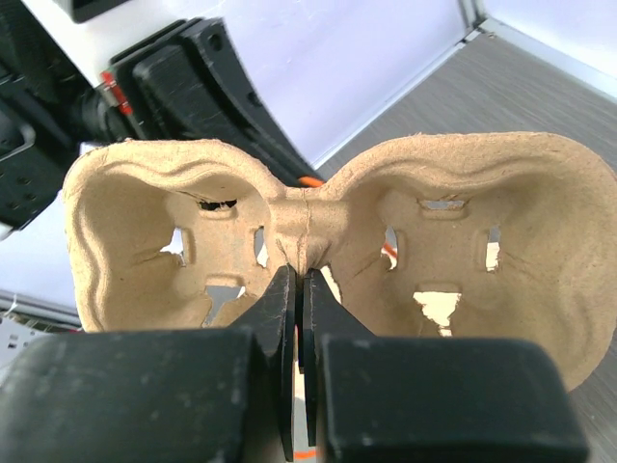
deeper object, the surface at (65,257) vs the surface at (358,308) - The surface at (65,257)
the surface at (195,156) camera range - 13.8 centimetres
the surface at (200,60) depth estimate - 18.0 centimetres
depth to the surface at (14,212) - 25.3 centimetres
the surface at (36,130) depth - 22.6 centimetres
